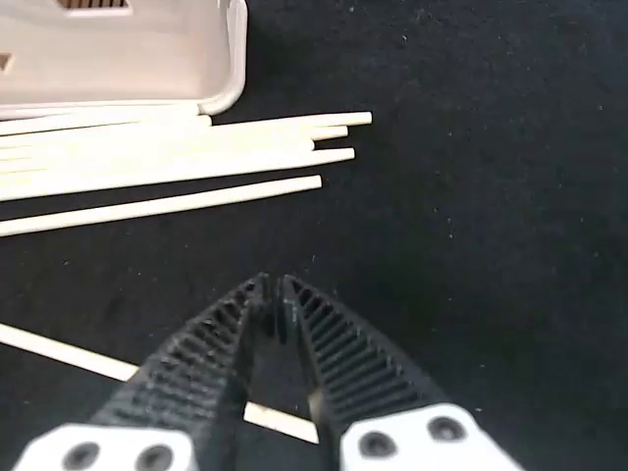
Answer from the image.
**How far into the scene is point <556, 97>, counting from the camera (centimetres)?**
About 20.9 cm from the camera.

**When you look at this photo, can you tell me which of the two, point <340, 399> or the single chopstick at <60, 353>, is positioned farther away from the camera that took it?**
That's the single chopstick at <60, 353>.

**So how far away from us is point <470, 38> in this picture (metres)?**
Its depth is about 0.220 m.

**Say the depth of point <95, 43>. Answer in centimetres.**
The depth is 16.6 cm.

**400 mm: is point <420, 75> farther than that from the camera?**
no

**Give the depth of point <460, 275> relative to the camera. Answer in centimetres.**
18.5 cm, roughly.

